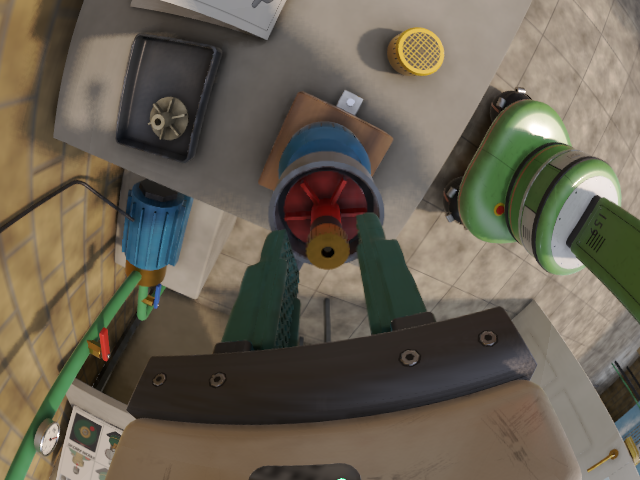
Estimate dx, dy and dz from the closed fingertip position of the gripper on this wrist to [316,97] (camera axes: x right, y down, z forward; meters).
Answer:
(-0.007, -0.159, 0.152)

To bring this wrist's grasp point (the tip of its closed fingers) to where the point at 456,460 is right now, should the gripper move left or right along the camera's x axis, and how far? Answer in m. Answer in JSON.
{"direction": "right", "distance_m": 0.018}

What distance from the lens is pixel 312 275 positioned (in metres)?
1.34

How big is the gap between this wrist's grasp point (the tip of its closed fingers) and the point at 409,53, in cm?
22.4

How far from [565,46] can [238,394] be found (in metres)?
1.54

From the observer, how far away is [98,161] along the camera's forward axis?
515 millimetres

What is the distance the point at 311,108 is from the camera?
281 mm

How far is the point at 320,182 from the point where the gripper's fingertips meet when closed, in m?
0.05

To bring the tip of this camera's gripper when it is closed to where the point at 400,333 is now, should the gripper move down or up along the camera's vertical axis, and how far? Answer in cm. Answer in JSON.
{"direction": "down", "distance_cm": 1.8}

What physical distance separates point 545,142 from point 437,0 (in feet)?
2.65

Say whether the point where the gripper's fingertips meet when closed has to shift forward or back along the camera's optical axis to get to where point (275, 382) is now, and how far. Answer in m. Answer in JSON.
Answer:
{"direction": "back", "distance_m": 0.094}

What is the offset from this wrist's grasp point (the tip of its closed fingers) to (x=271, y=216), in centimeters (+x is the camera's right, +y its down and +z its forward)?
(-3.3, -1.7, 3.0)

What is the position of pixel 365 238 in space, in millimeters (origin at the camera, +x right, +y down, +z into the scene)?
(19, -1, 123)

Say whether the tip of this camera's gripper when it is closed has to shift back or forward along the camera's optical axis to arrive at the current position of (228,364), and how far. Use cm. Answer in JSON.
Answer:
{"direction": "back", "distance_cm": 8.8}

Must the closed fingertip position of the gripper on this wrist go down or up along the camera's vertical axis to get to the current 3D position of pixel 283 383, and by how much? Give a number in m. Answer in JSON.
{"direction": "down", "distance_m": 0.027}

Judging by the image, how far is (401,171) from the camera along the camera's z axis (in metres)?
0.35

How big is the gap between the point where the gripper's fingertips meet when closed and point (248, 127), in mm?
236

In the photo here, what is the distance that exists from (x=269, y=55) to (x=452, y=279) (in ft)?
4.38

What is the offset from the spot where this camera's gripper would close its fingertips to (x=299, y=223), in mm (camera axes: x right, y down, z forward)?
(-17, -14, 45)

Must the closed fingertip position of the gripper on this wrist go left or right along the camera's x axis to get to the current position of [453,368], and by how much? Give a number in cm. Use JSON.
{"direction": "right", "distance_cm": 2.3}
